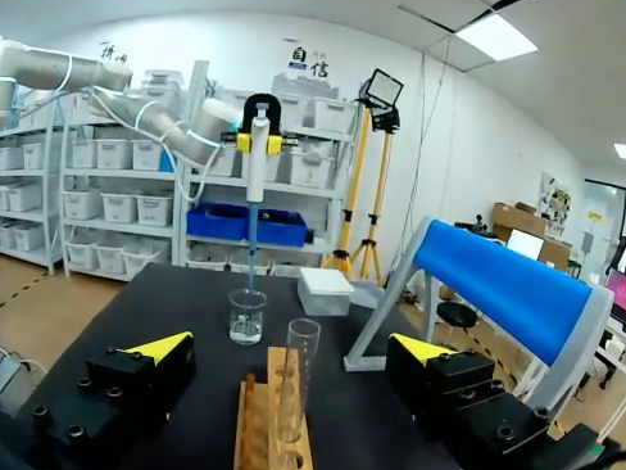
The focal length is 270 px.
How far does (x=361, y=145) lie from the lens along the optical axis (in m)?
1.788

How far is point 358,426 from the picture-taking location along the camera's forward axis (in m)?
0.291

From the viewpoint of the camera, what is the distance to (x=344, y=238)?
189.7 cm

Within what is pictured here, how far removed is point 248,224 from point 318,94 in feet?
4.444

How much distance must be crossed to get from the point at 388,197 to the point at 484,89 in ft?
6.565

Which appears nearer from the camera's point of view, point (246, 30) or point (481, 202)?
point (246, 30)

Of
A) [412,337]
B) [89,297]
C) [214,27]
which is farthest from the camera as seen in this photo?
[214,27]

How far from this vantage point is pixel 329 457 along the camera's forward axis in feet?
0.776

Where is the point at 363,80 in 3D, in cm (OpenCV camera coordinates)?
(50.5, -147.2, 225.7)

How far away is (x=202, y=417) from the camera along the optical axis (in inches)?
10.29

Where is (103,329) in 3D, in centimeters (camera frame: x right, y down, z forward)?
(-37.4, 16.8, 35.6)

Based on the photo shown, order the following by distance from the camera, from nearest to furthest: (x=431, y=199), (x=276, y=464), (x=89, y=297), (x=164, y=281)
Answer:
(x=276, y=464) < (x=164, y=281) < (x=89, y=297) < (x=431, y=199)

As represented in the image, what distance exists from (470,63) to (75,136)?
4.101 meters

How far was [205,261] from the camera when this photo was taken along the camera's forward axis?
1980mm

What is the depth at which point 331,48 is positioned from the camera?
213.1 centimetres

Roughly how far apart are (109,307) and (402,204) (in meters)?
2.565

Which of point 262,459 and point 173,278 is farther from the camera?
point 173,278

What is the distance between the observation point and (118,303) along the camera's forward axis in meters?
0.447

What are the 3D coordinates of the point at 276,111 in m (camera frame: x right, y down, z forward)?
(-0.059, -0.210, 0.423)

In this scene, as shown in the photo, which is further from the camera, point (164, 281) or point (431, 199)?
point (431, 199)

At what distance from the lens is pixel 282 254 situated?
2335 millimetres

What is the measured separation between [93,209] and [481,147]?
4.025 metres

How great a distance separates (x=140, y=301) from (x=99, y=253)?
1766 mm
